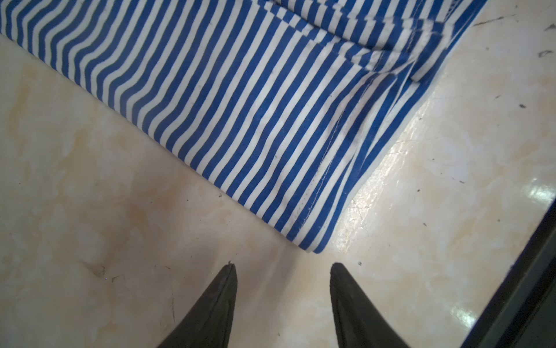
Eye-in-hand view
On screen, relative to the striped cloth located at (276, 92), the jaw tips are lower.
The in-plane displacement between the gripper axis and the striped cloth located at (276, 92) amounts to 0.0 inches to the left and 2.8 inches up.
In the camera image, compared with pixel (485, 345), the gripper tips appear higher.
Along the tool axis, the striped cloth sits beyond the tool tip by 2.8 inches.
